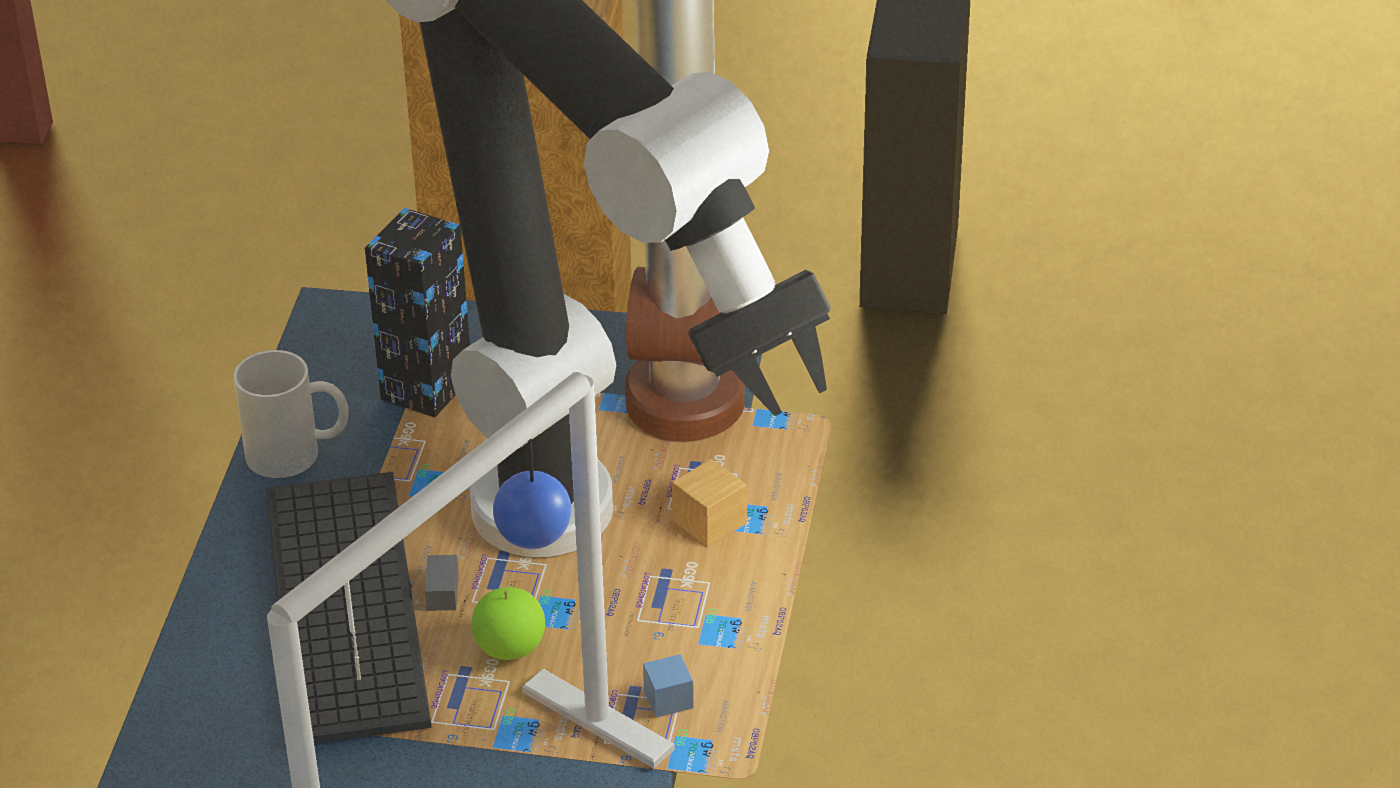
Query: What depth would a depth sensor at the camera report for the point at (1275, 110) in m? Tell me briefly.
Result: Depth: 4.87 meters.
Query: How far is the point at (445, 562) located from the cube at (709, 502) in m? Tell me briefly.
Result: approx 0.27 meters
Query: How long would a straight line from the mug at (281, 413) to the box at (417, 309) be in m? Tell me briefly.
Result: 0.17 meters or so.
